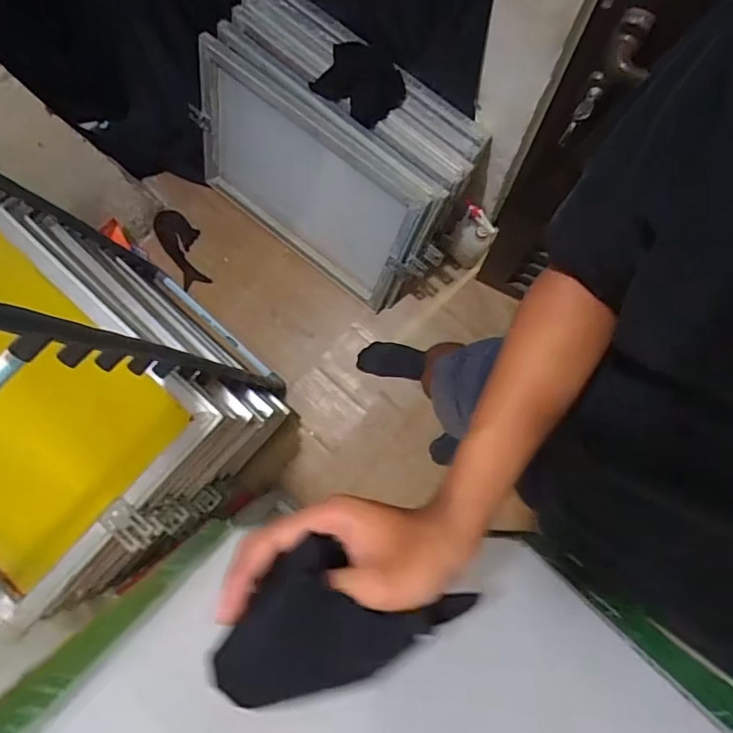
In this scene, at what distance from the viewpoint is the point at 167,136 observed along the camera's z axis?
1471 mm

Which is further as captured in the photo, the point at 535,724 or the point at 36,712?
the point at 535,724

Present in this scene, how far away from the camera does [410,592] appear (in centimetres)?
31.2

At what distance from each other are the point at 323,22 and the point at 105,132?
73.2 centimetres

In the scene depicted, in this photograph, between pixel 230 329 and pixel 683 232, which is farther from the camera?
pixel 230 329

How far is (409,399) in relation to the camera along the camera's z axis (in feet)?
4.855

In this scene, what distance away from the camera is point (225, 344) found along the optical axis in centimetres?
149.1

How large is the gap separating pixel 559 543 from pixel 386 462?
3.014 ft

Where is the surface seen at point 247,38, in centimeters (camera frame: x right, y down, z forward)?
(-26.6, -73.6, 112.1)

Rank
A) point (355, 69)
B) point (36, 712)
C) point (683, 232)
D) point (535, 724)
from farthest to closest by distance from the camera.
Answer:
point (355, 69)
point (535, 724)
point (36, 712)
point (683, 232)

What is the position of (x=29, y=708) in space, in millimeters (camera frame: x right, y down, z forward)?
(-191, 193, 317)

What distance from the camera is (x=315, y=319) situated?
1.549 meters

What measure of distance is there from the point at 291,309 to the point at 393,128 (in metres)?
0.639

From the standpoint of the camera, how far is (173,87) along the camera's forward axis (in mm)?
1330

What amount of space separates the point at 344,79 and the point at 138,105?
677mm

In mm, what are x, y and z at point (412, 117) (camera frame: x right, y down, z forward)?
(100, -544, 1086)

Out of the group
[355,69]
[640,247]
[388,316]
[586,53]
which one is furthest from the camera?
[388,316]

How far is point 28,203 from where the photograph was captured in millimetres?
1017

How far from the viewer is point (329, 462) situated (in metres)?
1.465

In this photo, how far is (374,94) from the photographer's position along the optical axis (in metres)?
1.073

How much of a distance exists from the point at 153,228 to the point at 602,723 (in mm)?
1556

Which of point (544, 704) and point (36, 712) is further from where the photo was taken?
point (544, 704)

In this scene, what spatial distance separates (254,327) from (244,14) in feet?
2.624
